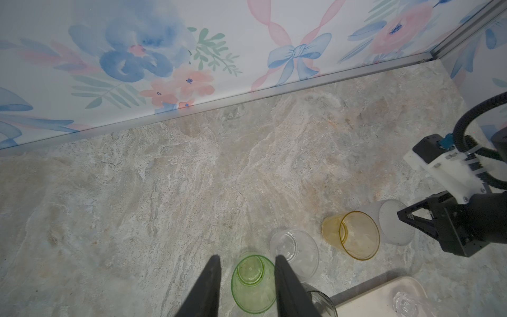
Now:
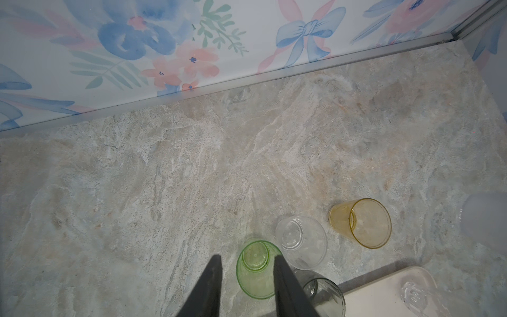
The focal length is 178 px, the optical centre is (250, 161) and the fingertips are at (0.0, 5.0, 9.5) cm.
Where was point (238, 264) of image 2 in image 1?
[233, 279]
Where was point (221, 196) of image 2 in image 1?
[217, 211]
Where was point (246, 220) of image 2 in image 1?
[241, 234]
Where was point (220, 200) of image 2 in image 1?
[216, 214]
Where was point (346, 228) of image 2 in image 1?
[337, 240]
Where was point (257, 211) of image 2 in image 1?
[251, 225]
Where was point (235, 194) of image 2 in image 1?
[230, 208]
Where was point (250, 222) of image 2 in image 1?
[245, 236]
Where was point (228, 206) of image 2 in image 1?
[223, 220]
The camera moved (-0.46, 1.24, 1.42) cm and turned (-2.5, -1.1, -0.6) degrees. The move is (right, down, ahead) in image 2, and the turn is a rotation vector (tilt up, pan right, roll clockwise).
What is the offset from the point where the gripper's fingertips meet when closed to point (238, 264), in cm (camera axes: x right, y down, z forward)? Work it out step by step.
Same point in image 1: (233, 279)
Lens distortion: small
Without the rotation = (233, 279) rotated by (2.5, 1.1, 0.6) degrees = (236, 268)
Parallax in y = 268 - 264 = 4 px, too small to triangulate
Estimated depth ≈ 26.6 cm
Right of the camera ≈ -1.7 cm
Down from the camera ≈ 14.5 cm
From the fingertips = (right, down, depth) - fingertips = (-1.7, 14.5, 26.6) - (0.0, 5.0, 9.5) = (-1.7, 9.5, 17.1) cm
If I closed now, would that point be between the fingertips? no
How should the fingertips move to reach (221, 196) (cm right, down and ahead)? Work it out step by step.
Same point in image 1: (217, 211)
Lens distortion: small
Without the rotation = (217, 211) rotated by (2.5, 1.1, 0.6) degrees = (220, 202)
Parallax in y = 202 - 196 = 6 px, too small to triangulate
Estimated depth ≈ 34.7 cm
Right of the camera ≈ -5.5 cm
Down from the camera ≈ 6.5 cm
From the fingertips = (right, down, depth) - fingertips = (-5.5, 6.5, 34.7) - (0.0, 5.0, 9.5) = (-5.5, 1.5, 25.2) cm
If I closed now, would that point be between the fingertips? no
